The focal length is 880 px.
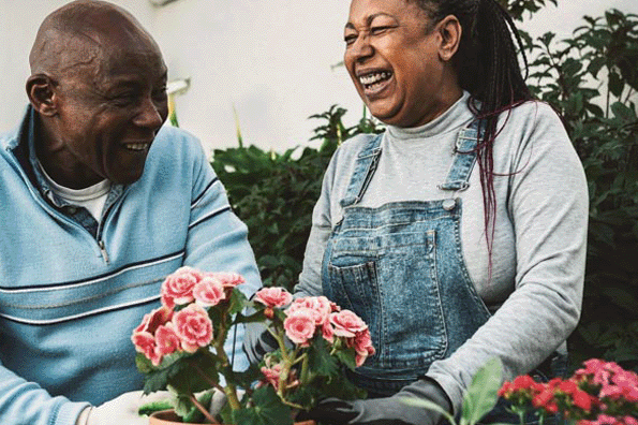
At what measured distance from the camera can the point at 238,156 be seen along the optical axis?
390 cm

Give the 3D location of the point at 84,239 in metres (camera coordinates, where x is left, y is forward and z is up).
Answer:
(0.45, 1.66, -0.05)

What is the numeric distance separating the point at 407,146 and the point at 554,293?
0.46 m

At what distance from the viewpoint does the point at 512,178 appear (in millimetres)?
1565

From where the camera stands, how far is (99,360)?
164 centimetres

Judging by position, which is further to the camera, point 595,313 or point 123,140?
point 595,313

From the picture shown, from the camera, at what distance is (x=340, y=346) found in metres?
1.22

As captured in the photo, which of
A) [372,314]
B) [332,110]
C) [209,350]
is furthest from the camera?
[332,110]

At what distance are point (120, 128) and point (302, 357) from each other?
24.6 inches

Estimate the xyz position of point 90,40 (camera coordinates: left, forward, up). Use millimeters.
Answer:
(402, 1559, 302)

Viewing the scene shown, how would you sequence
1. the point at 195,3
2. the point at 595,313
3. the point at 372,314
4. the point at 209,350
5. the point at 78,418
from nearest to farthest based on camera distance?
the point at 209,350, the point at 78,418, the point at 372,314, the point at 595,313, the point at 195,3

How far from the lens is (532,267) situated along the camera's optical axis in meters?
1.48

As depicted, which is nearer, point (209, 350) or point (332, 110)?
point (209, 350)

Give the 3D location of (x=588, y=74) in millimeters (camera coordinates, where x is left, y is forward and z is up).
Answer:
(-979, 3258, 499)

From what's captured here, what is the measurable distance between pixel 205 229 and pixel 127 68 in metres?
0.40

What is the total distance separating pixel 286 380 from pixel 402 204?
554mm

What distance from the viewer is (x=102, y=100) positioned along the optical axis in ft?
5.15

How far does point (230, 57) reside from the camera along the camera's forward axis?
534 centimetres

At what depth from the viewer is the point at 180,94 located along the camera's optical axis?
5870mm

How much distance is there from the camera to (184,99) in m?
5.84

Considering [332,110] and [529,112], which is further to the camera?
[332,110]

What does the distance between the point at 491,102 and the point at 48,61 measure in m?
0.83

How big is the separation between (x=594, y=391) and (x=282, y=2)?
4.18 metres
